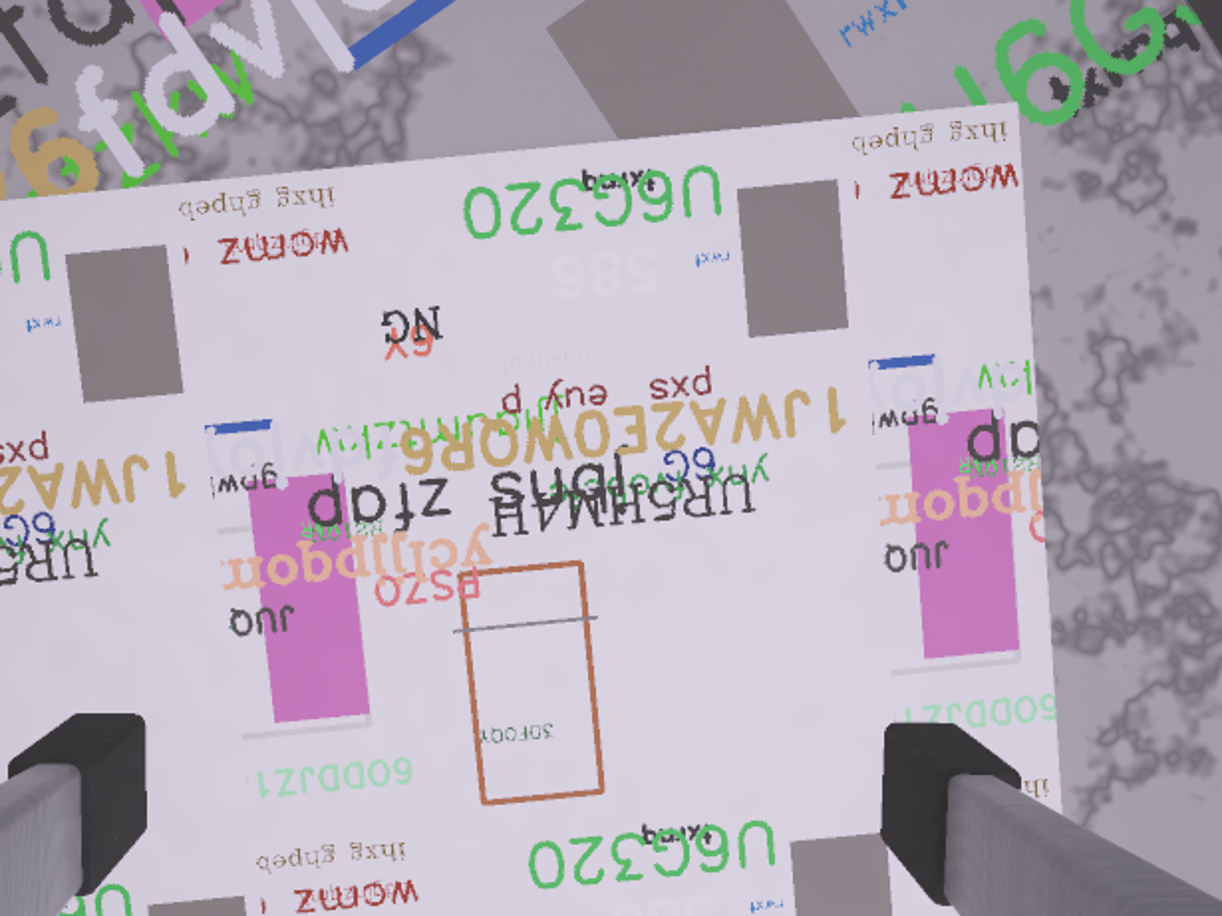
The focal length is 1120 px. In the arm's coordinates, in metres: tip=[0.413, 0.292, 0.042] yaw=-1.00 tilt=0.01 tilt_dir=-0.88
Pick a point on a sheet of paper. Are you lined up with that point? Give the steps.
Sheet of paper: pixel (495, 529)
Spot straight below the gripper: (512, 644)
Offset right in the image ≈ -0.004 m
Offset up in the image ≈ 0.022 m
Image right, in the arm's axes = (cos(yaw), sin(yaw)) = (cos(-1.00), sin(-1.00)) = (0.540, -0.841)
Image up, in the arm's axes = (-sin(yaw), cos(yaw)) = (0.841, 0.540)
Move = offset right × image right + offset up × image up = -0.004 × (0.540, -0.841) + 0.022 × (0.841, 0.540) = (0.016, 0.015) m
Goal = tip + move = (0.413, 0.292) + (0.016, 0.015) = (0.429, 0.307) m
Length of the move = √(0.016² + 0.015²) = 0.022 m
Lined up (within 0.02 m)? 0.022 ≥ 0.02, so no
